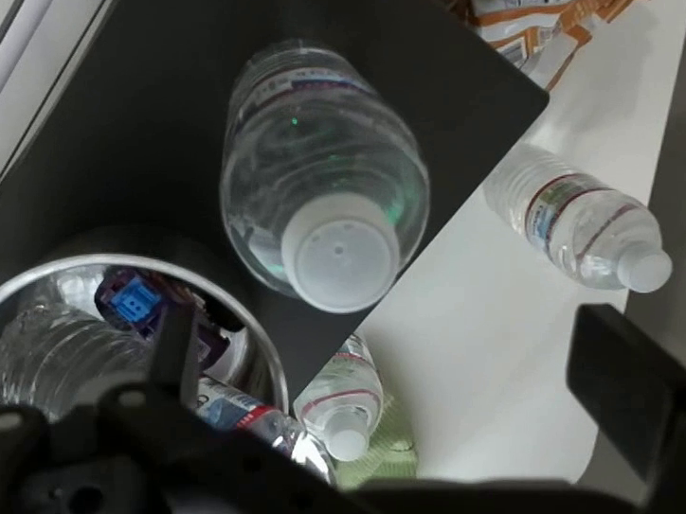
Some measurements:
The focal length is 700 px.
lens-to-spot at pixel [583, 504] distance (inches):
4
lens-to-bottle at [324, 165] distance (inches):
7
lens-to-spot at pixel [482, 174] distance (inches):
15
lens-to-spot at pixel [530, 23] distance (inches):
19
